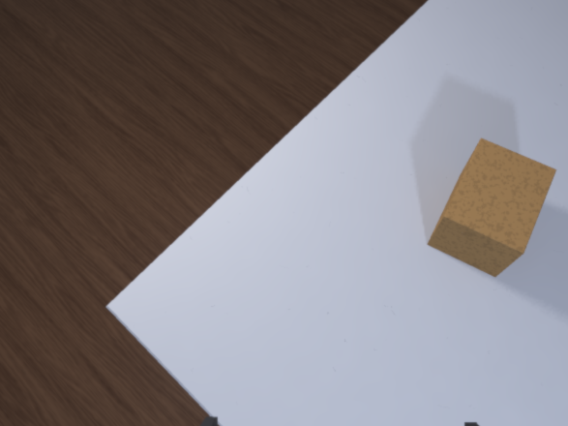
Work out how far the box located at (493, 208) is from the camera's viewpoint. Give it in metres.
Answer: 0.40 m
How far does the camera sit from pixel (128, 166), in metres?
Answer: 1.38 m
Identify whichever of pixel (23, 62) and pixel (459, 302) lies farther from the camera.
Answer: pixel (23, 62)
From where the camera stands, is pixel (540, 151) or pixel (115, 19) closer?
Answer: pixel (540, 151)
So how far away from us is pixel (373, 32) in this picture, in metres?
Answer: 1.52 m
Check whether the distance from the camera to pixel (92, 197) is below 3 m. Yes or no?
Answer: yes
